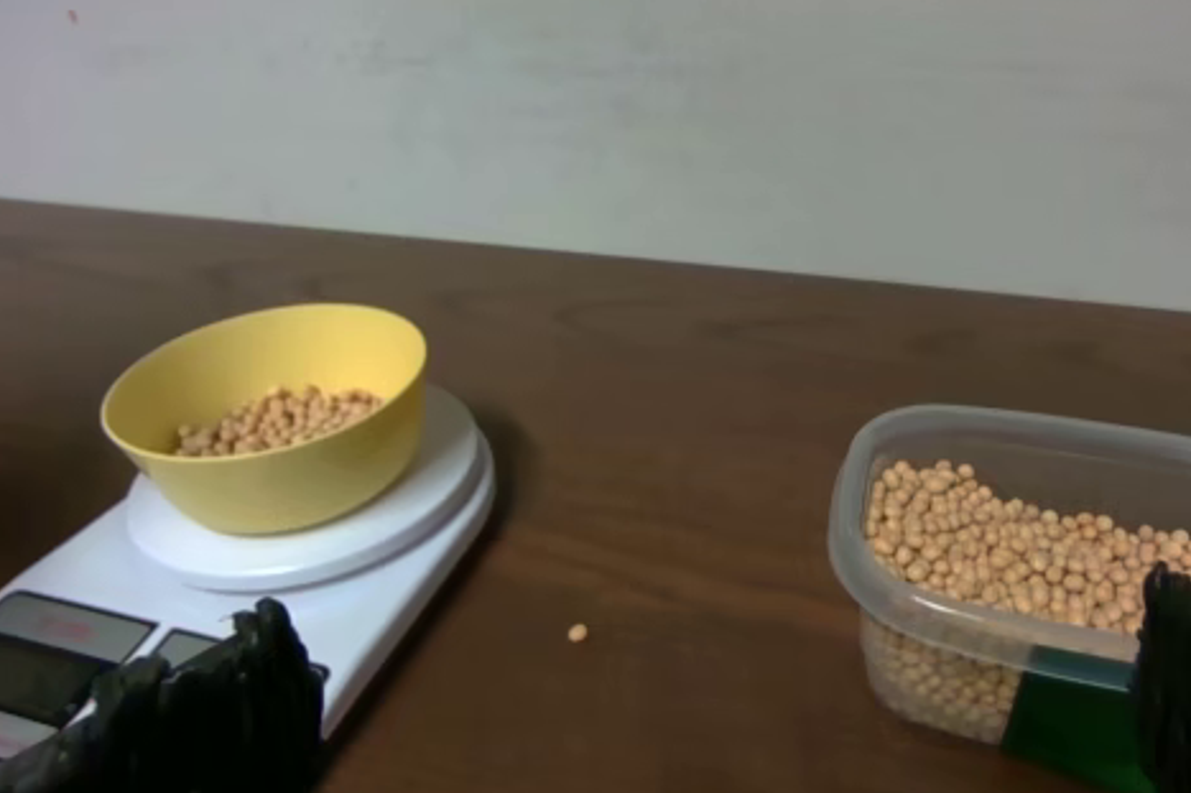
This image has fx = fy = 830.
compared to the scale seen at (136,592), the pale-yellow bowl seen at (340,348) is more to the right in this shot.
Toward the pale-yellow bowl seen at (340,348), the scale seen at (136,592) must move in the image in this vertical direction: up.
